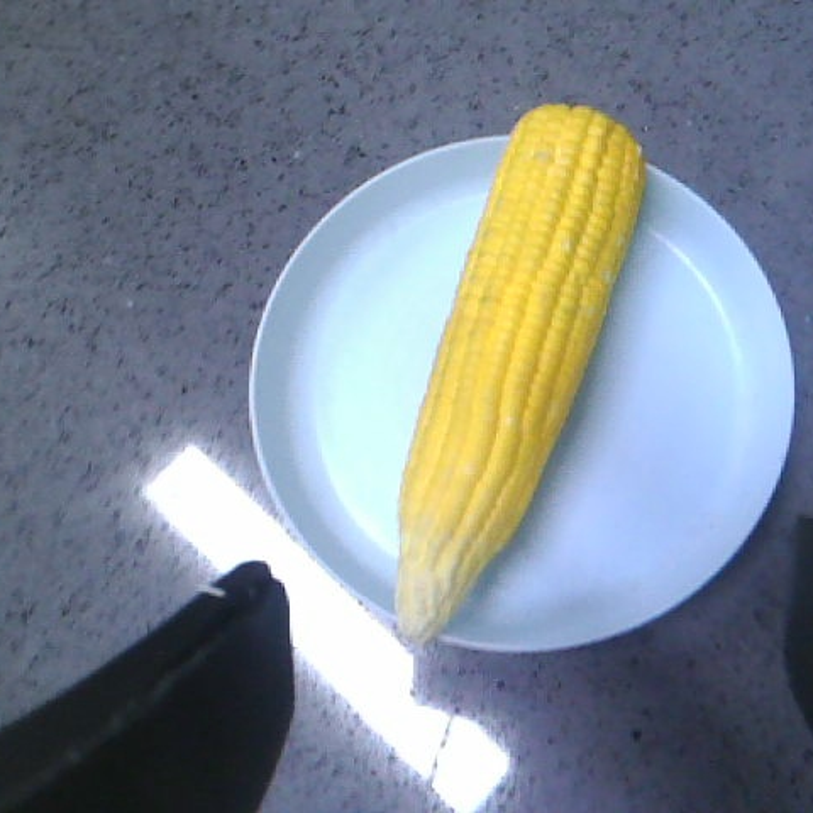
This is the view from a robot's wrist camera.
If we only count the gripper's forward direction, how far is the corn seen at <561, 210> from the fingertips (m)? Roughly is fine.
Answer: I'd say 0.17 meters.
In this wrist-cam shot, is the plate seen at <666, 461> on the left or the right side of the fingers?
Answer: Right, as far as I can tell.
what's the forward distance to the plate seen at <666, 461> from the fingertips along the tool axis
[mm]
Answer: 168 millimeters ahead.
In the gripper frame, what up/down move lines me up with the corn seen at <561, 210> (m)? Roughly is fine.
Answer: In the gripper's frame, the vertical correction needed to align with the corn seen at <561, 210> is 0.03 meters up.
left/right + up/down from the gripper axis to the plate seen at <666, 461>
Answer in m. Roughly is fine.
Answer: The gripper should go 0.04 meters right and 0.06 meters down.
